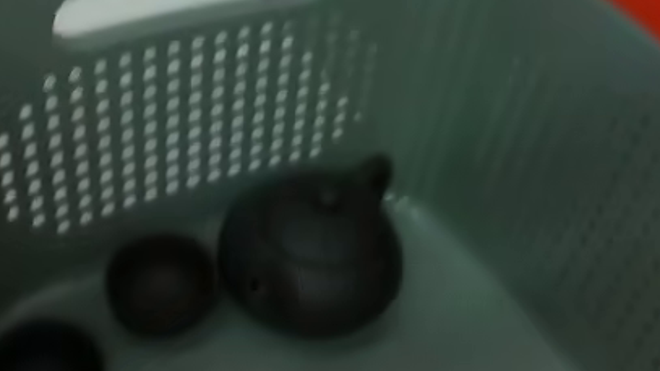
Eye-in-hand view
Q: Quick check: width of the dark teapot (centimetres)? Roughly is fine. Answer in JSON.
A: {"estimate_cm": 8}
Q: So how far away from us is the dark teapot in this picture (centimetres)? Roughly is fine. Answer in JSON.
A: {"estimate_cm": 40}
